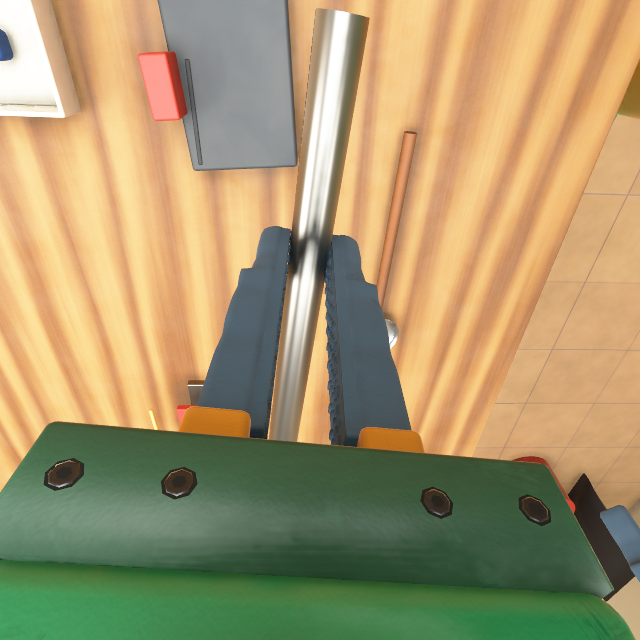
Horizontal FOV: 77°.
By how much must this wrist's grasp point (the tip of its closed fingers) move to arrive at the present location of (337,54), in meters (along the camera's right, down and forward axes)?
(0.010, -0.047, -0.051)

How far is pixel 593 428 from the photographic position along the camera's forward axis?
183.6cm

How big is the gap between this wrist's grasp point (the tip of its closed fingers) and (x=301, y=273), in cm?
1.6

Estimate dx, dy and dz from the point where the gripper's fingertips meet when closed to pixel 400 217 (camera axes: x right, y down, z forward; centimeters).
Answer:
(8.2, -7.0, 22.1)

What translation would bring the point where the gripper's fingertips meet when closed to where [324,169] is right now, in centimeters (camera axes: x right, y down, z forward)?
(0.6, -2.1, -3.3)

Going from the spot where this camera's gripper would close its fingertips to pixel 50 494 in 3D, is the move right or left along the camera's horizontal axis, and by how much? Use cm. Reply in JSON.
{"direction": "left", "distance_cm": 3.0}

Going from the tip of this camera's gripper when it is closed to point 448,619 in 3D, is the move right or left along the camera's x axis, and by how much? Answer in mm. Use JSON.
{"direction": "right", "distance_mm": 19}

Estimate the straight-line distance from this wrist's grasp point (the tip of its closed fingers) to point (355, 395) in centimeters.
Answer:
9.0

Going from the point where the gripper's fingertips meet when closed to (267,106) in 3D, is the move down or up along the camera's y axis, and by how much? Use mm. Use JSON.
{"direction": "up", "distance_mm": 139}

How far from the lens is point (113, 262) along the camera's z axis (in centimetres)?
41.5

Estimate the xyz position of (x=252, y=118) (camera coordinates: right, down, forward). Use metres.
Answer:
(-0.054, -0.161, 0.321)

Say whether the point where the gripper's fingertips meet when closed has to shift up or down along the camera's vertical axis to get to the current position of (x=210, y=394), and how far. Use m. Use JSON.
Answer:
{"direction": "down", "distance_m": 0.044}

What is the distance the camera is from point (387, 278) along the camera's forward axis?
16.74 inches

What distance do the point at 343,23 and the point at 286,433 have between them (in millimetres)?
172

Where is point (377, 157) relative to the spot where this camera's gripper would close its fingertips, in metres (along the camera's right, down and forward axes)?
(0.057, -0.118, 0.197)

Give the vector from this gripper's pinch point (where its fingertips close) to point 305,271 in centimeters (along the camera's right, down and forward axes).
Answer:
(-0.1, 1.0, -1.2)

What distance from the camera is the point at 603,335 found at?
1514mm

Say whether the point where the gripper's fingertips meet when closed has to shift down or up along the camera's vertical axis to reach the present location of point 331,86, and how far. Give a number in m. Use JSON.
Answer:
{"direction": "up", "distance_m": 0.040}
